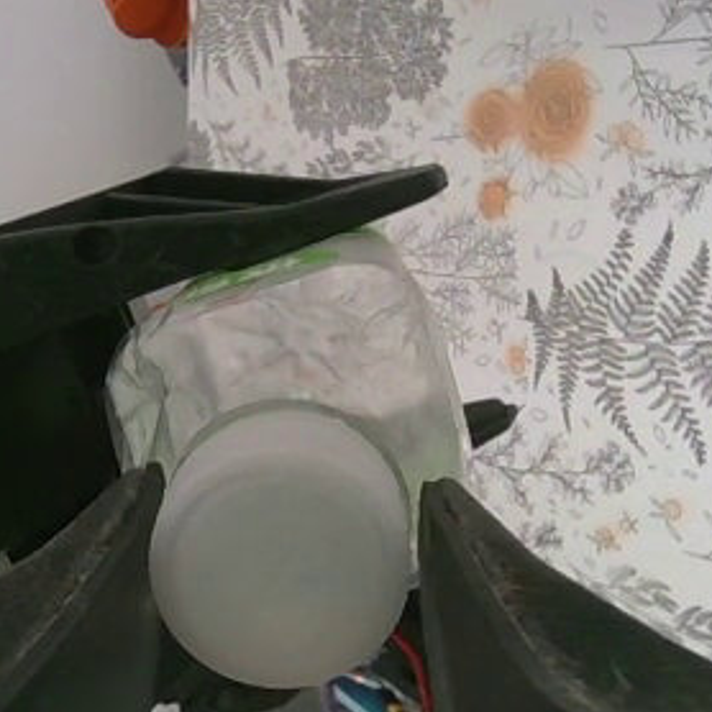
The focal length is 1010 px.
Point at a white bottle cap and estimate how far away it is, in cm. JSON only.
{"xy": [280, 549], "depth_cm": 12.9}
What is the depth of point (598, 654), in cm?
8.0
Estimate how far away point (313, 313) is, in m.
0.182
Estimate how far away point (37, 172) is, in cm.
77.7
